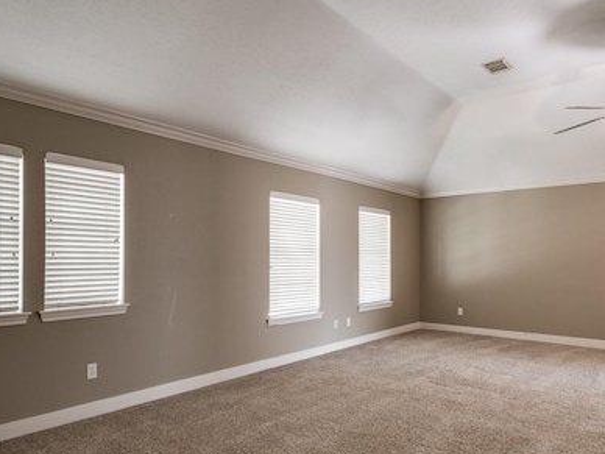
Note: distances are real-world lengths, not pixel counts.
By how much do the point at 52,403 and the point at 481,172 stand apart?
646 centimetres

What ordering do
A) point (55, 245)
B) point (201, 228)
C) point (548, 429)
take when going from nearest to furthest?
point (548, 429), point (55, 245), point (201, 228)

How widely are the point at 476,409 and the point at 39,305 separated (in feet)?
12.5

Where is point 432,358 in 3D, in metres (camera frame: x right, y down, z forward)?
(1.77, 1.77, 5.89)

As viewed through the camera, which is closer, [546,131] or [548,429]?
[548,429]

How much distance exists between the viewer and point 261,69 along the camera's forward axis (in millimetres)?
4382

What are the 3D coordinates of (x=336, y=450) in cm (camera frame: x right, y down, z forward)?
(25, 160, 319)

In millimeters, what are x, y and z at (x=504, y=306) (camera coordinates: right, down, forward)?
(3416, 1344, 7268)

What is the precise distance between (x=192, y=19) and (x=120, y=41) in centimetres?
57

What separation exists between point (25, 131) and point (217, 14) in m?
1.79

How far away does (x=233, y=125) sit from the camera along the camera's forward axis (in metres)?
5.01

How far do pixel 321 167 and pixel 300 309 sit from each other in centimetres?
197

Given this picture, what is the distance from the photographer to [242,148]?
540 centimetres

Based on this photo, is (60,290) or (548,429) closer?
(548,429)

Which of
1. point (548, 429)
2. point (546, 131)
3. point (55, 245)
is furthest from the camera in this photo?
point (546, 131)

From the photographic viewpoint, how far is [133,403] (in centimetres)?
438

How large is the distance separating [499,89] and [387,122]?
1.45m

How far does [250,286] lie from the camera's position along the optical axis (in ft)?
17.9

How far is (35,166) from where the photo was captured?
156 inches

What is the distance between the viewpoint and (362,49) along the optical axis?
4501 millimetres

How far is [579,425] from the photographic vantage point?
3415mm

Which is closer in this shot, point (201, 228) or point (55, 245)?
point (55, 245)

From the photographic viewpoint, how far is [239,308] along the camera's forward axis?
5.32 m
